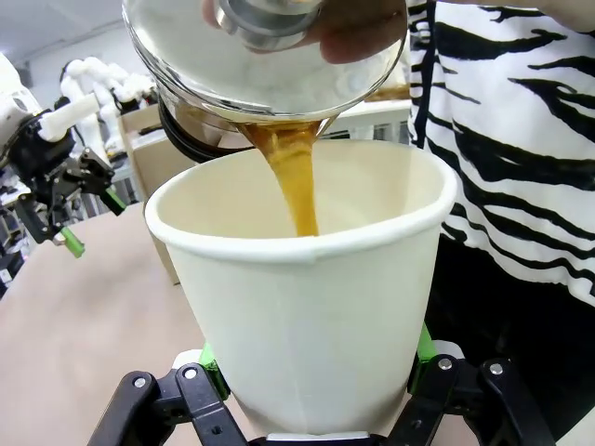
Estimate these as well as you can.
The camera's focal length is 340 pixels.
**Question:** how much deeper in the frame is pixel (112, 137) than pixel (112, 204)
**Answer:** By about 2.031 m.

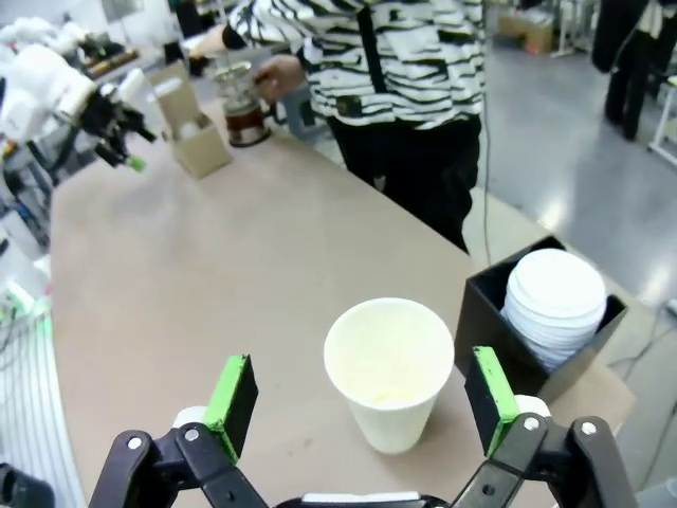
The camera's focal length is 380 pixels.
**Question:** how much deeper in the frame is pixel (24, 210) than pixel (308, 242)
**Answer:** By about 1.252 m.

